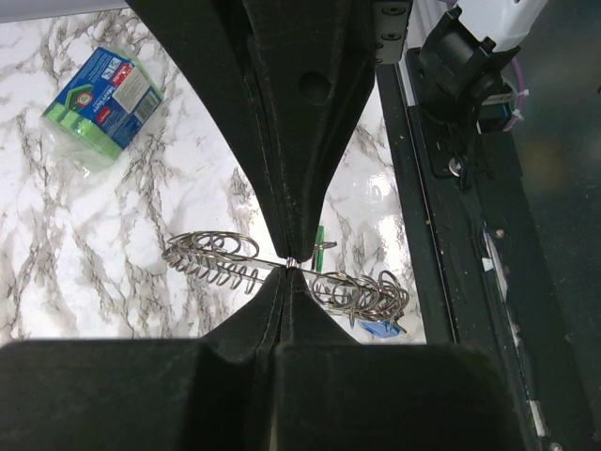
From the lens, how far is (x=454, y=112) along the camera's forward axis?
1.512ft

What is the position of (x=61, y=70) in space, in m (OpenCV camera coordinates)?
(-0.363, -0.239, 0.546)

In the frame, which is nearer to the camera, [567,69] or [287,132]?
[287,132]

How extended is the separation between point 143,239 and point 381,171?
32.2 centimetres

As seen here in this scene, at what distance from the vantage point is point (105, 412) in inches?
1.17

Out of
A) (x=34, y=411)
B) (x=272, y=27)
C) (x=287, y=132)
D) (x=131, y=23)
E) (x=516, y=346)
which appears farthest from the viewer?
(x=131, y=23)

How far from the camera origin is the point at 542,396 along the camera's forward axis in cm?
40.5

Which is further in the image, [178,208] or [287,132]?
[178,208]

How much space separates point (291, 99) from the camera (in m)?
0.090

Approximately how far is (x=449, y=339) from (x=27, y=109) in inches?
25.86

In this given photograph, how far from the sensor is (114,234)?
1.558 ft

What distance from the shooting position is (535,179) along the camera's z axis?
0.472m

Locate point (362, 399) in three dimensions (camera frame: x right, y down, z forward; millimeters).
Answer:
(5, 14, 30)

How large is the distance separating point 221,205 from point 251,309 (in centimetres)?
39.6

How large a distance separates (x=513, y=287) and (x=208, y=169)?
41.1 centimetres

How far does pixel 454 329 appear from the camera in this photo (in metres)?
0.433

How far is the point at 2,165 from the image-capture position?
0.508 m

